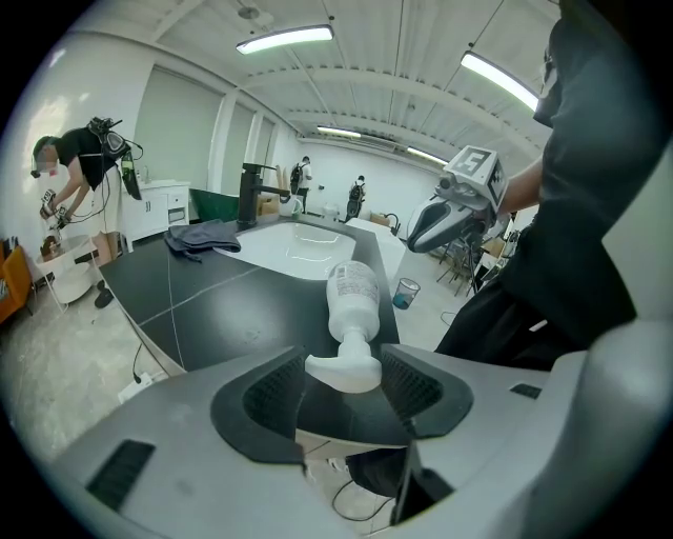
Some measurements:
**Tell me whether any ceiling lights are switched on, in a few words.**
Yes, they are on.

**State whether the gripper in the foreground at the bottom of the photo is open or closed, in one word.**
Open

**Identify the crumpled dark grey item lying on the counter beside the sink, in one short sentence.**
It is a piece of dark grey cloth.

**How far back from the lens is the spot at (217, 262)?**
around 22.7 cm

